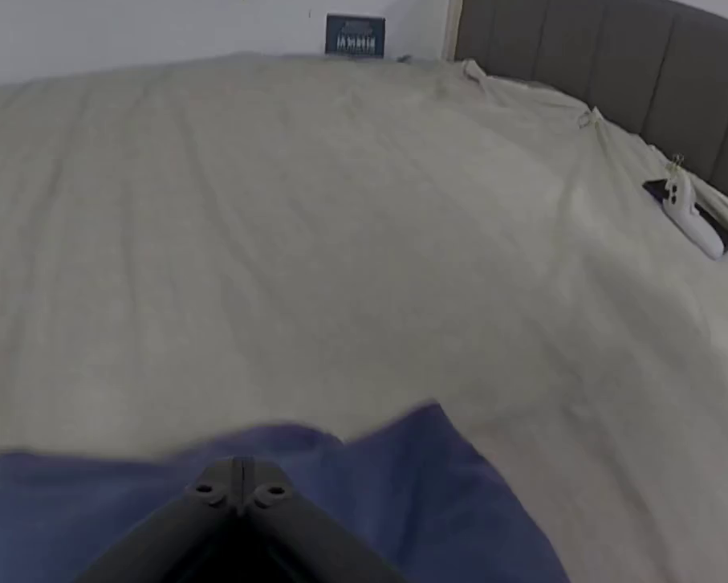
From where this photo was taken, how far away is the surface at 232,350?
around 25.3 centimeters

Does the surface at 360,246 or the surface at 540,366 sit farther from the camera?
the surface at 360,246

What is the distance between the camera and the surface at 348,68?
around 92.6 centimeters

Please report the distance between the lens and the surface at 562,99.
around 82.4 centimeters

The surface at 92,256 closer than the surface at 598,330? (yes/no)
yes

